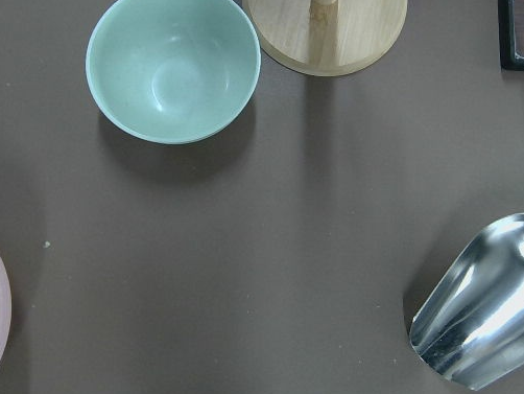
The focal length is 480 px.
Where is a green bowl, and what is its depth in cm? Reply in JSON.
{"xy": [172, 56], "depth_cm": 42.1}
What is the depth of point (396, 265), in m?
0.397
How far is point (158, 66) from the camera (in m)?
0.419
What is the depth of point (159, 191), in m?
0.408
